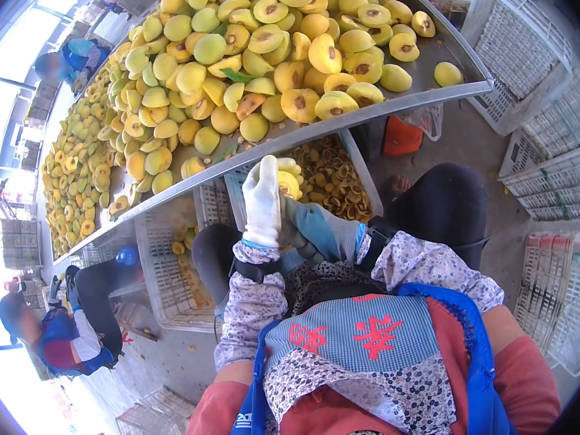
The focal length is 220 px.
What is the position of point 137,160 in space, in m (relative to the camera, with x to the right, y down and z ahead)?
(-0.369, -0.134, 0.438)

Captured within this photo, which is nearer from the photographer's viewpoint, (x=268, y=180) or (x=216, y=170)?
(x=268, y=180)

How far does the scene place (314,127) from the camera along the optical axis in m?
0.32

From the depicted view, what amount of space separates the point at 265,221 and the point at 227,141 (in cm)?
21.6

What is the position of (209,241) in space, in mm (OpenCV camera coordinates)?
(-148, 45, 397)

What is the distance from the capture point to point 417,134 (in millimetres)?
510

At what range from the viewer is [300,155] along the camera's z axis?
68.6cm

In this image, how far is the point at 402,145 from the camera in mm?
553

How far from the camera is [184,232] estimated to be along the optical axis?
83.3 cm

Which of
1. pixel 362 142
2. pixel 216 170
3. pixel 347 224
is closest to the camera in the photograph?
pixel 347 224

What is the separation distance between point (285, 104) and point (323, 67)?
9.3 cm

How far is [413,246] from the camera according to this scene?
0.875ft

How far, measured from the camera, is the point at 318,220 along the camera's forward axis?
1.022 feet

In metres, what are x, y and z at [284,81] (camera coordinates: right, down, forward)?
(-0.010, -0.241, 0.344)

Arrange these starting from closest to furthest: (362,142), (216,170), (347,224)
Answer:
(347,224) < (216,170) < (362,142)

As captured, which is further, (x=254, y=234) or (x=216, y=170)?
(x=216, y=170)

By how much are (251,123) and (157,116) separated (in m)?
0.22

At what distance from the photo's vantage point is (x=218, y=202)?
0.73 m

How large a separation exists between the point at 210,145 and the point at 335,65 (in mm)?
295

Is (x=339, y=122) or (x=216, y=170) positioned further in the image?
(x=216, y=170)

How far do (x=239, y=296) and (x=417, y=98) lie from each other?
0.42 metres

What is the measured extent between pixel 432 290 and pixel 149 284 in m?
0.83

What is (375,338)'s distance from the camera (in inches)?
7.49
